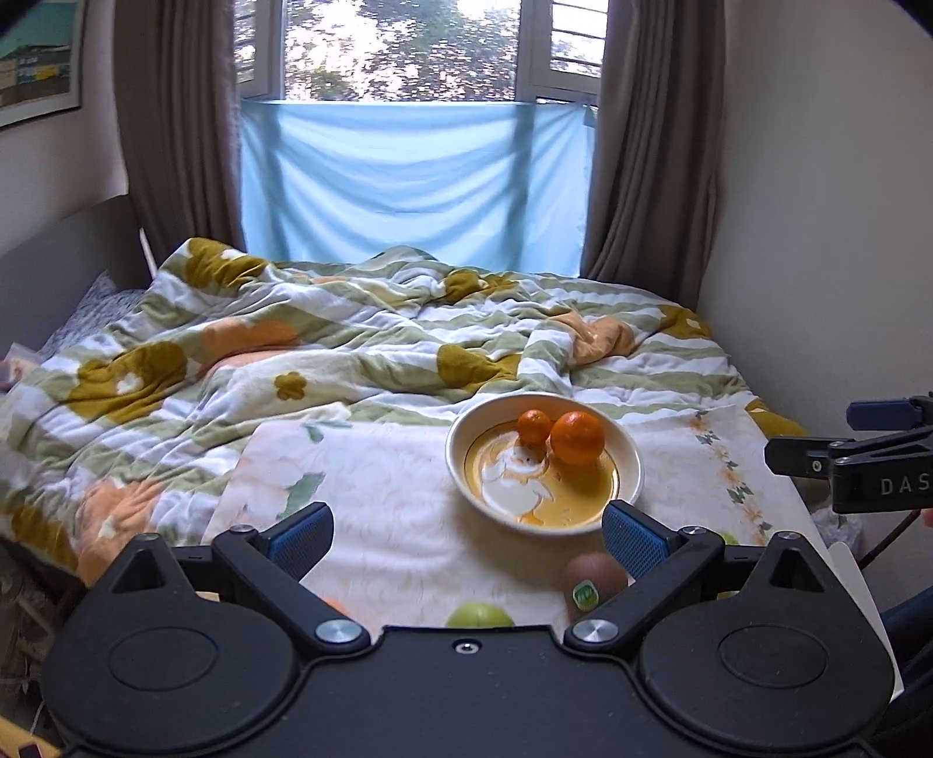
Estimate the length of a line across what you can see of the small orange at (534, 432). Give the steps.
True size ≈ 3.8 cm
Edges: (534, 409), (534, 445)
Size in the image = 445 - 409 = 36 px
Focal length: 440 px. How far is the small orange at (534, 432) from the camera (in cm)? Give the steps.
Distance = focal length * true size / size in the image = 440 * 3.8 / 36 = 46.4 cm
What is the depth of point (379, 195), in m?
1.411
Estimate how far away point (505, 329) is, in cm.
104.1
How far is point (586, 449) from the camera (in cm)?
41.8
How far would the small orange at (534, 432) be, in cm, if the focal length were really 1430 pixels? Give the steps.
Distance = focal length * true size / size in the image = 1430 * 3.8 / 36 = 150.9 cm
